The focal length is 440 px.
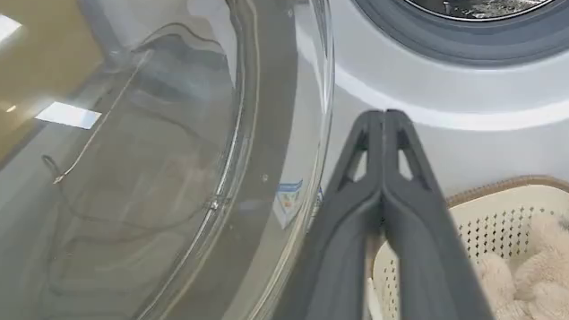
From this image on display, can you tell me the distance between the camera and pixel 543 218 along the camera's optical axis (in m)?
0.529

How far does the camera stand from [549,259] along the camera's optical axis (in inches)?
18.88

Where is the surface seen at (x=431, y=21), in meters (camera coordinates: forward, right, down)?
(0.439, 0.154, -0.147)

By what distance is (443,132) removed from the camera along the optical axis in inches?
19.95

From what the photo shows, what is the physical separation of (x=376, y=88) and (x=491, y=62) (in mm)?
136

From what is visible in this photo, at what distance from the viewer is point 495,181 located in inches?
21.56

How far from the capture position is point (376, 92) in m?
0.504

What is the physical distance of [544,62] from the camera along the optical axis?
42.7 centimetres

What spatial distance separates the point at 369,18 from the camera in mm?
442

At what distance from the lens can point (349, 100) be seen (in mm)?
496

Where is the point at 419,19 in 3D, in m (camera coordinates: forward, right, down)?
(0.436, 0.140, -0.148)

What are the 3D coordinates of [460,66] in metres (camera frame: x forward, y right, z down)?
(0.459, 0.194, -0.102)

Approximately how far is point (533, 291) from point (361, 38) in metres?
0.324

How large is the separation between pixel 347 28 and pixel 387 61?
0.201 ft

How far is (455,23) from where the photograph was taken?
443 mm
